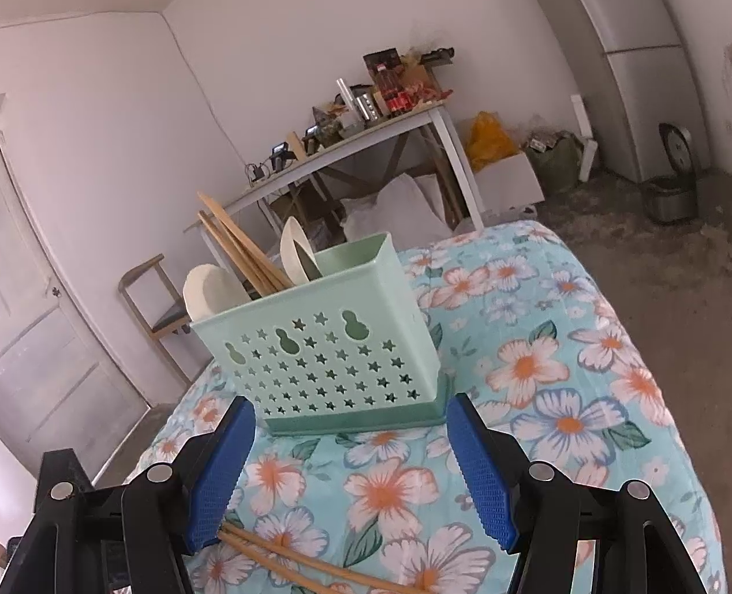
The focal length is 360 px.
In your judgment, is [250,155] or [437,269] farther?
[250,155]

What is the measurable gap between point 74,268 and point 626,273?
8.051 feet

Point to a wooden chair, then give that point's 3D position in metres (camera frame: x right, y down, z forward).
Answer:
(158,304), at (-1.132, 0.031, 1.705)

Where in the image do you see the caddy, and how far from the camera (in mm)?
(325, 362), 261 mm

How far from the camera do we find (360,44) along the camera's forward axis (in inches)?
74.52

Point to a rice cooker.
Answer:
(672, 189)

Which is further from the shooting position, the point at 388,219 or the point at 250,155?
the point at 250,155

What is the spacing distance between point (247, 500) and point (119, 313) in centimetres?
177.4

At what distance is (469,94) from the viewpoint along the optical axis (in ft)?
6.233

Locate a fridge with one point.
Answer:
(626, 51)

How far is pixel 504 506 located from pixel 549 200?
2102 mm

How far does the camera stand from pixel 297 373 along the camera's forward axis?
10.88 inches

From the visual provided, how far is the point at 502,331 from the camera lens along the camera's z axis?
300mm

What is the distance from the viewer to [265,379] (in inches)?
11.50

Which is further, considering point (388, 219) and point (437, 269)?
point (388, 219)

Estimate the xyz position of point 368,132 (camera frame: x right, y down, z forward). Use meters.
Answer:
(0.010, -0.537, 1.068)

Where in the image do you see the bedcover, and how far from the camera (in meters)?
(574,397), 0.205 meters

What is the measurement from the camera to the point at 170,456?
336 millimetres

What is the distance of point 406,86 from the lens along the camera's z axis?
1.571m

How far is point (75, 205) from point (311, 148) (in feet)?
4.373

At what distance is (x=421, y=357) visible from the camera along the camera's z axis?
24.4 centimetres

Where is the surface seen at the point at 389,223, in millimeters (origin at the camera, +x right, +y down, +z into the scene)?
(116, -355, 1687)

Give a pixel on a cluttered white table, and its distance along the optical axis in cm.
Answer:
(372, 131), 105.8 cm
